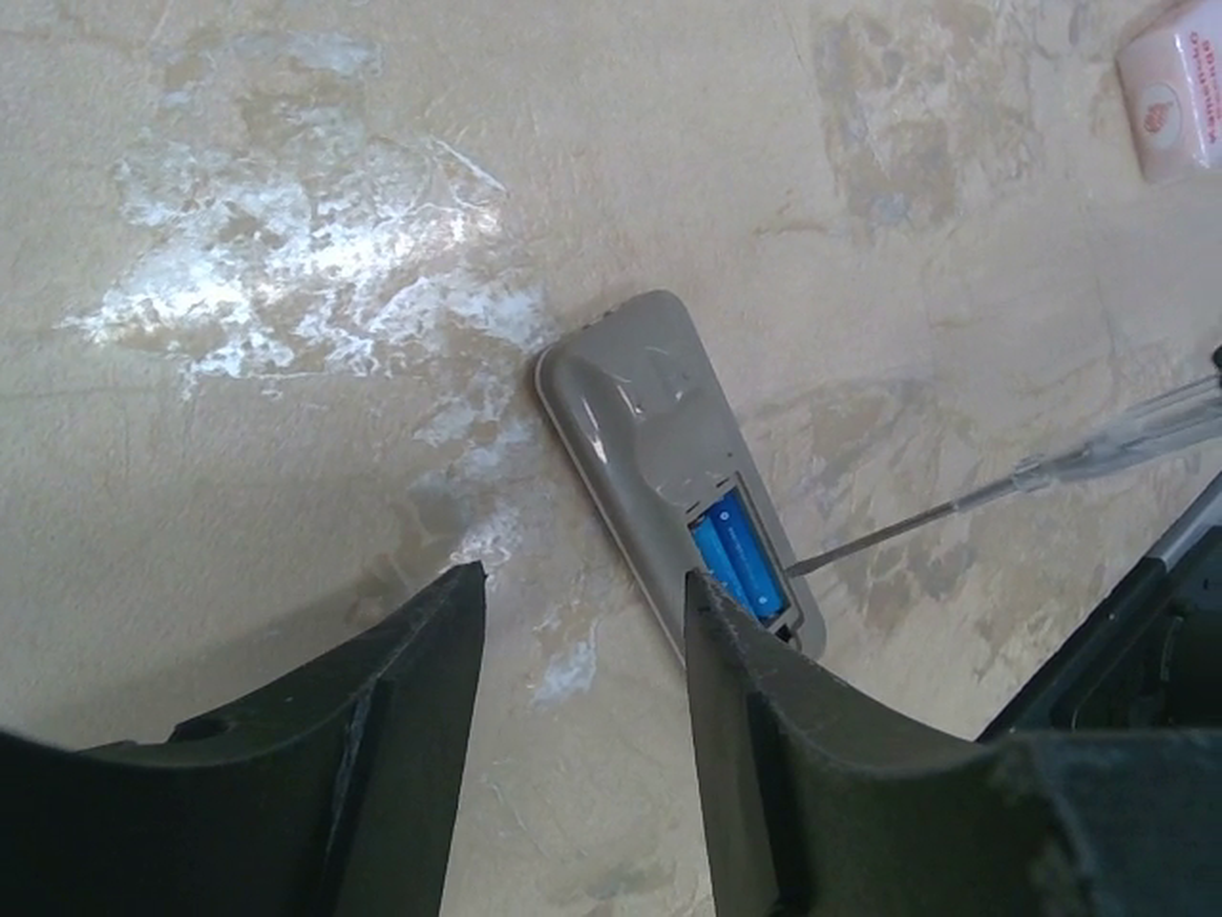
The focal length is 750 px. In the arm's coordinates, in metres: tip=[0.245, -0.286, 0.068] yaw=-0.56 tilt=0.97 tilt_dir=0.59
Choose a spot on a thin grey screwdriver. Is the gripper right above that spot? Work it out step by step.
Thin grey screwdriver: at (1180, 419)
Going straight down, the gripper lands at: (479, 559)
Error right in the image ≈ 0.101 m
Error up in the image ≈ 0.034 m
Image right, in the arm's axes = (cos(yaw), sin(yaw)) = (cos(-0.56), sin(-0.56)) = (0.847, -0.531)
Image up, in the arm's axes = (-sin(yaw), cos(yaw)) = (0.531, 0.847)
Move = error right · image right + error up · image up = 0.101 · (0.847, -0.531) + 0.034 · (0.531, 0.847) = (0.104, -0.025) m
Target = tip + move = (0.245, -0.286) + (0.104, -0.025) = (0.349, -0.311) m
Distance to move = √(0.104² + (-0.025)²) = 0.107 m
Lined up (within 0.02 m)? 0.107 ≥ 0.02, so no
